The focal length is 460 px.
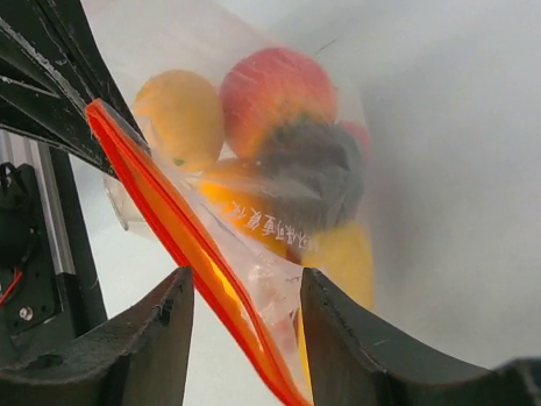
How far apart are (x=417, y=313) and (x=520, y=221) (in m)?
0.103

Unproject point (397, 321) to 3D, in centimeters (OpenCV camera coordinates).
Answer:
(9.8, 9.2, 35.2)

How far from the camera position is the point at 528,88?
0.373 m

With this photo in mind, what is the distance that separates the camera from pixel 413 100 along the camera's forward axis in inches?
15.95

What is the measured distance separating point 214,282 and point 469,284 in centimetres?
24.6

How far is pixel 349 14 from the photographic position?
457 mm

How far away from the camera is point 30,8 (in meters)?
0.141

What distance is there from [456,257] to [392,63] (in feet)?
0.609

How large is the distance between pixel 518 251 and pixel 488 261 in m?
0.022

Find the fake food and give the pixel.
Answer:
(276,92)

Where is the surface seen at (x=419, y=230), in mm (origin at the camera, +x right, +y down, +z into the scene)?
(119, 23, 368)

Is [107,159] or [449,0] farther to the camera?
[449,0]

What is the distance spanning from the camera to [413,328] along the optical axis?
347 mm

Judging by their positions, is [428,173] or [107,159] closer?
[107,159]

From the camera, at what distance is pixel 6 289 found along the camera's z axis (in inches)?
19.12

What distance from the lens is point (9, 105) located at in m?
0.170

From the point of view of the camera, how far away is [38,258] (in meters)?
0.487

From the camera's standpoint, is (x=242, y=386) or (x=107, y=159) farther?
(x=242, y=386)
